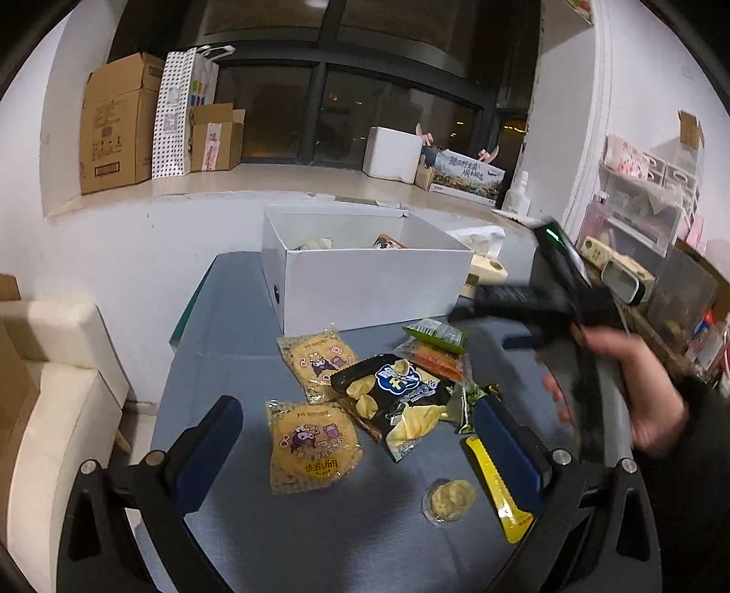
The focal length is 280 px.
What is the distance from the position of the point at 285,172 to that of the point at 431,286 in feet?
1.931

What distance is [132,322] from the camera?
0.549m

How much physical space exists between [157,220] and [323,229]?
1.154 ft

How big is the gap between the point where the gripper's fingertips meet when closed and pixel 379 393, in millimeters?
108

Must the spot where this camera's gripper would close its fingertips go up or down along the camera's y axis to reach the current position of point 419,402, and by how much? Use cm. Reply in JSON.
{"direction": "down", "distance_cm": 4.1}

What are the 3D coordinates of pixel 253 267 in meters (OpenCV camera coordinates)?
(-0.193, -0.087, 0.483)

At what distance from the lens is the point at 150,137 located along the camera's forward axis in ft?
1.600

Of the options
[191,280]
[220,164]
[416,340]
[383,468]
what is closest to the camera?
[383,468]

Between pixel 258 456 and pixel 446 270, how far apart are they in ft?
1.116

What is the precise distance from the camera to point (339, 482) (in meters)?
0.209

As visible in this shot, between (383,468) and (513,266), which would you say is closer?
(383,468)

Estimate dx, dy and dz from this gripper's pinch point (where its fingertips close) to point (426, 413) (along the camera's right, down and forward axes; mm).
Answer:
(60, 54, 107)

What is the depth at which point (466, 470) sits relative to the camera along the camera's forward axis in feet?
0.760

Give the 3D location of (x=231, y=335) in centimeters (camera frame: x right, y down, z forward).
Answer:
(-16.3, 2.6, 33.0)

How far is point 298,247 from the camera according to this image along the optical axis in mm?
485

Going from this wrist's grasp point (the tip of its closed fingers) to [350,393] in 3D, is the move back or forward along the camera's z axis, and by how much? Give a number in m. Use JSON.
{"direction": "forward", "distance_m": 0.103}

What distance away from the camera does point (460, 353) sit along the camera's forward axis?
296 millimetres

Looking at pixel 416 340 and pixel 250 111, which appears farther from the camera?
pixel 250 111

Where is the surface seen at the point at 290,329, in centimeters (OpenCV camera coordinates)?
(-8.6, 1.7, 34.1)

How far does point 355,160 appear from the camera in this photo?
97.6 centimetres

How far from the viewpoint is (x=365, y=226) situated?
0.522 m

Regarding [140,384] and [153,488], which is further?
[140,384]

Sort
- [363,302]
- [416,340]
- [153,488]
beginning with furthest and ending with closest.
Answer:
[363,302], [416,340], [153,488]

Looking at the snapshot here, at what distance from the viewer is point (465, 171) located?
2.688 feet

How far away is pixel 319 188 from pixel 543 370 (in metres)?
0.556

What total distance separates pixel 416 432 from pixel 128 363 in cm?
83.1

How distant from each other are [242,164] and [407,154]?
56.1cm
